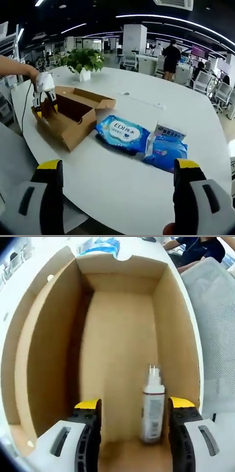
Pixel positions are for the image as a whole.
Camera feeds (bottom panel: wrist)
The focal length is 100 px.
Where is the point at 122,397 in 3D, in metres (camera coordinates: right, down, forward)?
(0.006, 0.063, 0.144)

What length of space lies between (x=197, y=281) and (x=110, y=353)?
342 mm

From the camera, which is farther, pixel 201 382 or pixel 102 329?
pixel 102 329

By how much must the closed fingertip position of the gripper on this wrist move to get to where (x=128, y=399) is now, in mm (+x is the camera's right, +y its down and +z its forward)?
(-4, 18, 20)

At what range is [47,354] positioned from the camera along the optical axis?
97 millimetres

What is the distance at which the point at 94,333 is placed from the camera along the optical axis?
16.4 cm

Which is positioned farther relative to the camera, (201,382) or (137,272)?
(137,272)

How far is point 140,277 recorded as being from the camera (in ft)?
0.474

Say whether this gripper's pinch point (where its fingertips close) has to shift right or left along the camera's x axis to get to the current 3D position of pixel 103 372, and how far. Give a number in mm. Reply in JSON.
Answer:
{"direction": "left", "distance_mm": 39}

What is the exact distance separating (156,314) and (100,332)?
4.13 inches

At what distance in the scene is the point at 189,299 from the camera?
0.201m

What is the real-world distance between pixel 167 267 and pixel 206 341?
21.1 cm

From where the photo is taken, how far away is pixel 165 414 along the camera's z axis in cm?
11.7

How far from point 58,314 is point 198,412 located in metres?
0.187

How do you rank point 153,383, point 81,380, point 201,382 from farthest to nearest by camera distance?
point 81,380 → point 153,383 → point 201,382

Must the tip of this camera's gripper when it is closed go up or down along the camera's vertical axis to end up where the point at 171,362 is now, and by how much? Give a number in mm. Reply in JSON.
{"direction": "up", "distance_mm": 39}

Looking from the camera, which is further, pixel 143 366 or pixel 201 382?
pixel 143 366

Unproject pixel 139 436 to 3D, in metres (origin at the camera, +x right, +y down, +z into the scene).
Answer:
(0.030, 0.135, 0.128)

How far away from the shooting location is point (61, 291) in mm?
103

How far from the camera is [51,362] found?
0.346 ft

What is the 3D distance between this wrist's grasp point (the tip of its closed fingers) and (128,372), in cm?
3.6

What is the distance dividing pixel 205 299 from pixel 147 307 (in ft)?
0.676

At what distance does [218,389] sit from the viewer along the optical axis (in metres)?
0.128

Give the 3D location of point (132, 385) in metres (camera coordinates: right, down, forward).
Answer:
(0.022, 0.046, 0.148)

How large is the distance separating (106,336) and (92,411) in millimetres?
114

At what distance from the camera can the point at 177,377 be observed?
0.333 feet

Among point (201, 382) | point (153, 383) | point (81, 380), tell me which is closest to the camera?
point (201, 382)
